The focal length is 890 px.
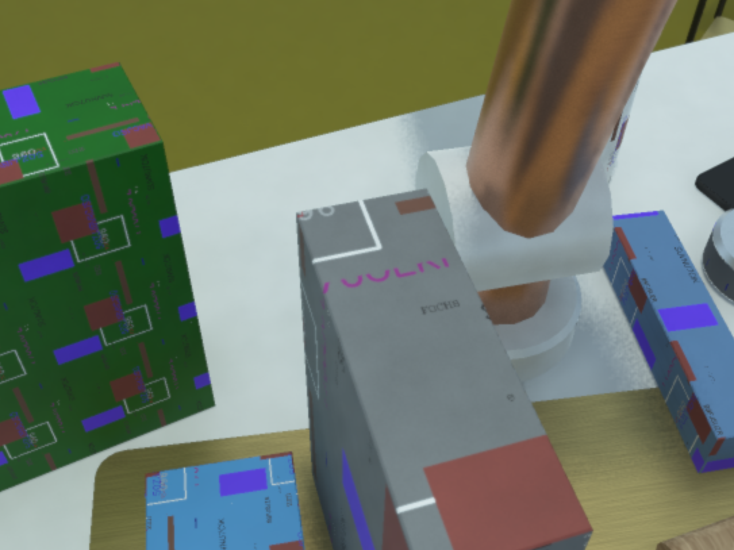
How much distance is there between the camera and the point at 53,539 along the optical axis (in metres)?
0.508

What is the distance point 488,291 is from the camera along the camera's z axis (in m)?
0.546

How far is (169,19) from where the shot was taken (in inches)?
97.57

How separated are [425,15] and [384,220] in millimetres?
2280

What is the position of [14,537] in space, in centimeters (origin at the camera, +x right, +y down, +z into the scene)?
(-19.4, 14.4, 50.9)

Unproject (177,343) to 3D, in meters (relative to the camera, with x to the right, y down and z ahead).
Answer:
(-0.105, 0.038, 0.508)

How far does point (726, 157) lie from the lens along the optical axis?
73.5cm

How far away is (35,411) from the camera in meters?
0.493

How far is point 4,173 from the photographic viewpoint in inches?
15.36

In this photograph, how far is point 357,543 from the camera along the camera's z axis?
0.393 m

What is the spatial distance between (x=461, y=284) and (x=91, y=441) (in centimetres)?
28.7

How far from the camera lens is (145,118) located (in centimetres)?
41.7
